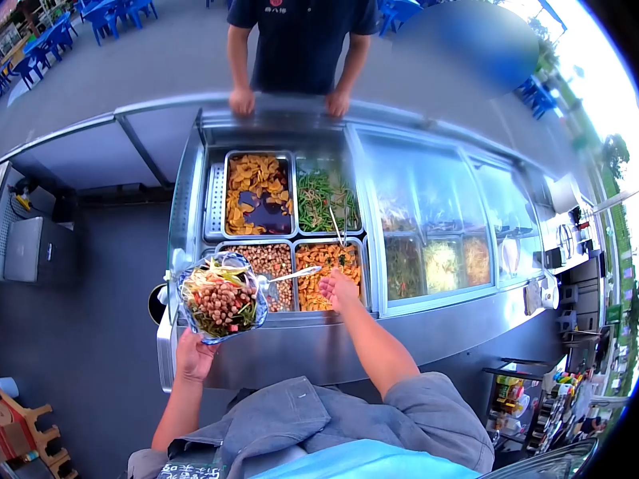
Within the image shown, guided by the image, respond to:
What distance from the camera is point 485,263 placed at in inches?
44.77

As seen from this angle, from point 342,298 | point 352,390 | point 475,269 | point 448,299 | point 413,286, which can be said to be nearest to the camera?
point 342,298

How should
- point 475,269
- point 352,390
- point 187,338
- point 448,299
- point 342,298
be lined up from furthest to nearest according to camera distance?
point 475,269
point 448,299
point 352,390
point 342,298
point 187,338

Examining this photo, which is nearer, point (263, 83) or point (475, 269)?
point (263, 83)

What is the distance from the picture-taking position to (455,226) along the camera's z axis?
3.815 ft

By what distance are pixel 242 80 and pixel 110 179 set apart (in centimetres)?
131.5

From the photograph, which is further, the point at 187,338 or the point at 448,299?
the point at 448,299

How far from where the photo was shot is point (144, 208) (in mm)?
1361

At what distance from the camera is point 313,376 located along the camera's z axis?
30.32 inches

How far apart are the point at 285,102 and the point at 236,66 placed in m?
0.280

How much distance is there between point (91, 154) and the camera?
109.9 centimetres

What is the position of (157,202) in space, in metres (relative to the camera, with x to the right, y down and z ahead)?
(-1.120, -0.266, 1.437)

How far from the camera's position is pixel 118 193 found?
1311mm

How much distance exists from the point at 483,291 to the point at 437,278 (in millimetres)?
240

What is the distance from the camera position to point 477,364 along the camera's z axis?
5.619 ft

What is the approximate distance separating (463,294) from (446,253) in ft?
0.999

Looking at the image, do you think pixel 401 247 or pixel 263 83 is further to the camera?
pixel 401 247

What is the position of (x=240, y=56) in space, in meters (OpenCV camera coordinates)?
(-0.263, -0.668, 0.674)

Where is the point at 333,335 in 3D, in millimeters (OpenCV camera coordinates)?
(51, 314, 763)

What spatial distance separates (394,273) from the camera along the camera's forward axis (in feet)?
3.187

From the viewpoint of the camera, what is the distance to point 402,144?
3.521 ft

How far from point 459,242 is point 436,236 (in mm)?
166

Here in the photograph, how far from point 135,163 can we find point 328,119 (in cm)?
129.9
